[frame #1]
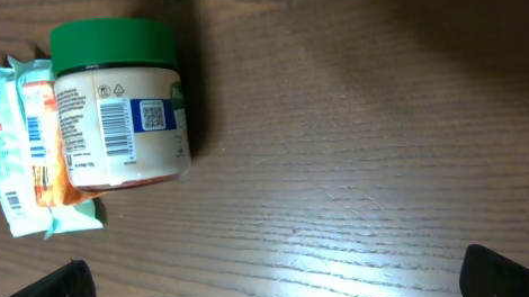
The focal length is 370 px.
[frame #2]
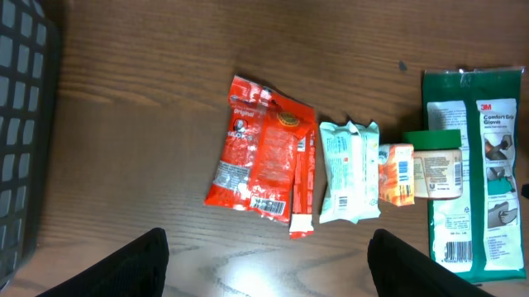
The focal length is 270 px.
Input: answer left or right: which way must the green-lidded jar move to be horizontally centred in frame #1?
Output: Right
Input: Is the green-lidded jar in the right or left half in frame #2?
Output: Right
